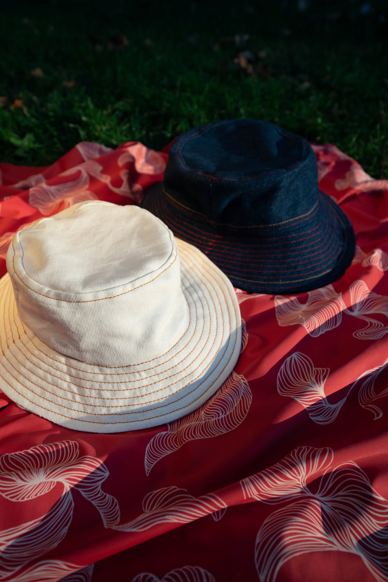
Question: how far is the white hat crown at column 100, row 283 from the navy hat brim at column 269, row 245 in real life
Answer: 0.256 meters

Question: how far is the spot at pixel column 72, row 485 from the spot at pixel column 203, row 484 in real life
Answer: 0.122 meters

Question: how far is the spot at pixel column 134, row 275 from the spot at pixel column 48, row 293 in real life
Answer: 0.080 meters

Question: The navy hat brim at column 269, row 245 or the white hat crown at column 100, row 283, which one's closer?
Answer: The white hat crown

Question: How far away does the spot at pixel column 203, row 484 sit from the point where this was shot?
Answer: 0.476 meters

Question: How far off is the spot at pixel column 72, row 485 from whoever took this picture?
Answer: 0.470 meters

